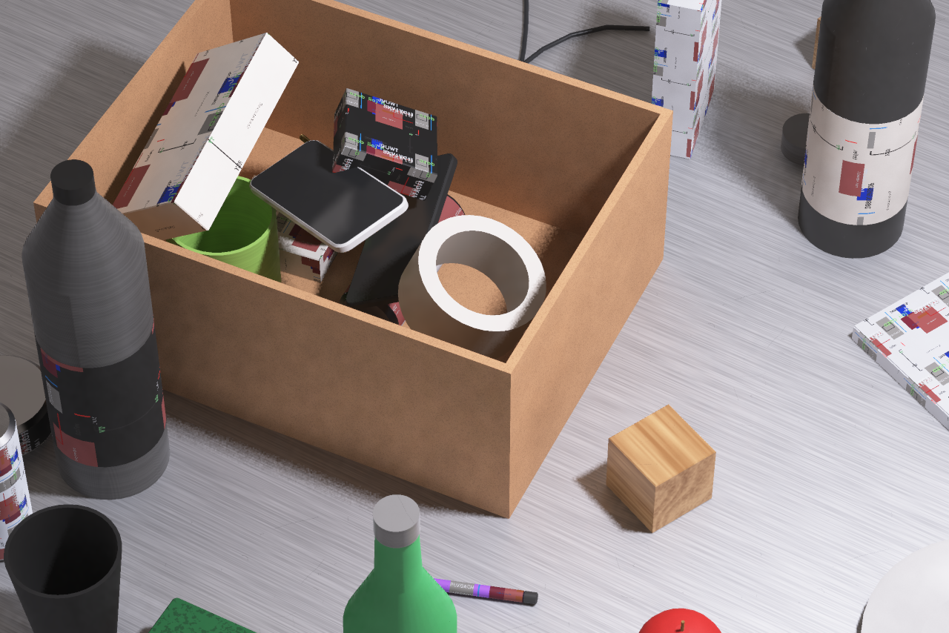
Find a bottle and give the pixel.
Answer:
(96,340)

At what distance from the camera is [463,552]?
2228 mm

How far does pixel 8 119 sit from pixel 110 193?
23.8cm

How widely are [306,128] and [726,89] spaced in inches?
14.50

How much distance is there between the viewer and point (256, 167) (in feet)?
8.190

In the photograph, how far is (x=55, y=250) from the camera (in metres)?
2.080

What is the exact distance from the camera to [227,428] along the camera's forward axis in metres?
2.309

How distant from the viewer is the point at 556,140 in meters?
2.375

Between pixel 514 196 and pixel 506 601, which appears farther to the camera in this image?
pixel 514 196

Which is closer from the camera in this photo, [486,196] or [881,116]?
[881,116]

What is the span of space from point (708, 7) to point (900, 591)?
0.526 meters

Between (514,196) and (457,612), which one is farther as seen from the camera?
(514,196)

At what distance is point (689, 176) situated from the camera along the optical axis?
2.492 metres

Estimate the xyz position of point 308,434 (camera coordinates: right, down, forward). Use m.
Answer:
(-0.129, 0.092, 2.290)

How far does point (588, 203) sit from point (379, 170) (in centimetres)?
19.9

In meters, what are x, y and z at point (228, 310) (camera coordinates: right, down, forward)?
(-0.185, -0.004, 2.223)

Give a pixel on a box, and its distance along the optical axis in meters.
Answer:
[205,137], 2.258 meters

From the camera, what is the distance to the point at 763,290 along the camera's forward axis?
2.406 metres

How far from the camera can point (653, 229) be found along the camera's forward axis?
7.767 ft
